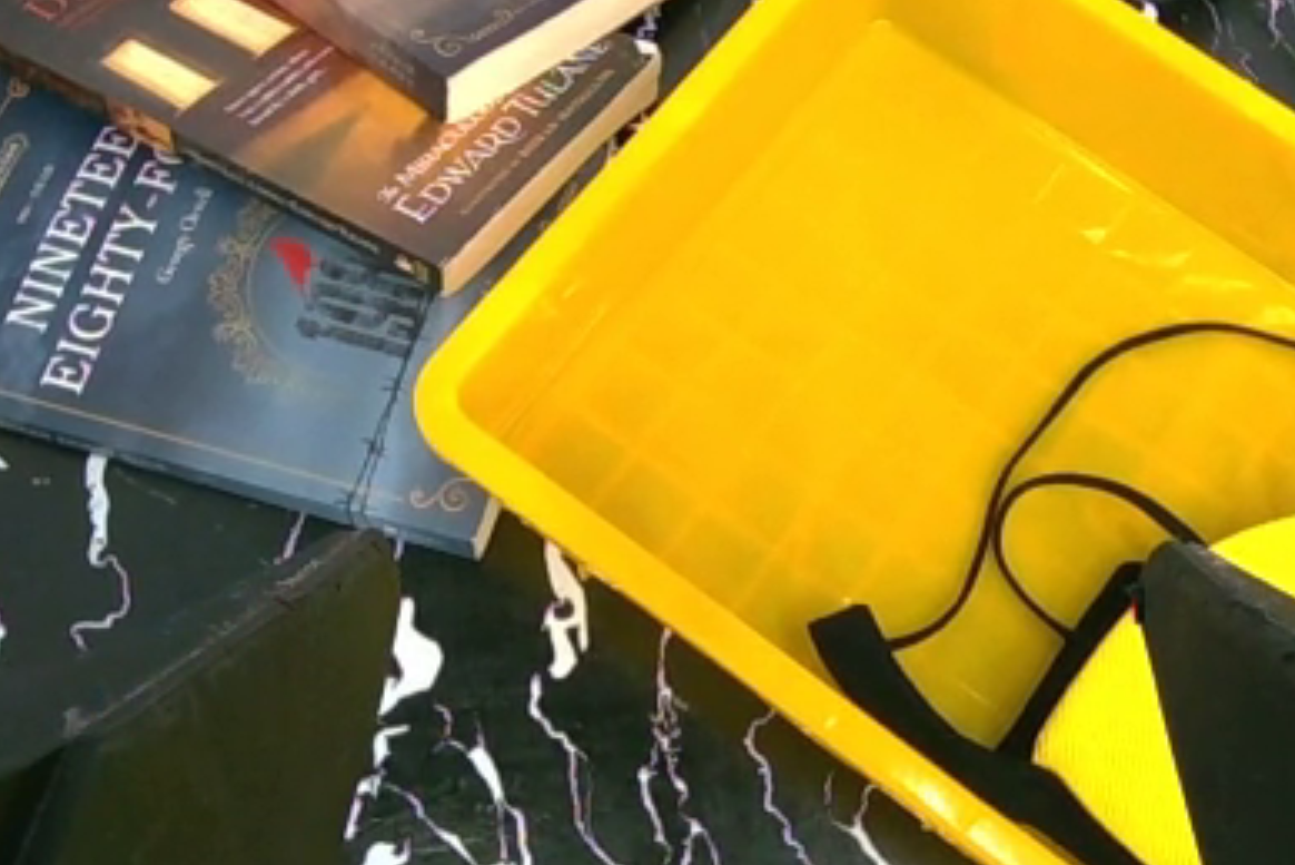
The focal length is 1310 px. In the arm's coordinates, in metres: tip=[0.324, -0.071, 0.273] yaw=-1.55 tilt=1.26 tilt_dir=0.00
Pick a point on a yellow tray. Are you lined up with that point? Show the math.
Yellow tray: at (942, 171)
Where the gripper would land if it went straight down: (721, 799)
Gap right in the picture ≈ 0.070 m
Gap up in the picture ≈ 0.213 m
Picture right, in the arm's axes = (cos(yaw), sin(yaw)) = (cos(-1.55), sin(-1.55)) = (0.021, -1.000)
Picture up, in the arm's axes = (-sin(yaw), cos(yaw)) = (1.000, 0.021)
Move = gap right * picture right + gap up * picture up = 0.070 * (0.021, -1.000) + 0.213 * (1.000, 0.021) = (0.214, -0.066) m
New position = tip + move = (0.324, -0.071) + (0.214, -0.066) = (0.538, -0.137) m
Distance to move = sqrt(0.214^2 + (-0.066)^2) = 0.224 m
Lined up (within 0.02 m)? 0.224 >= 0.02, so no
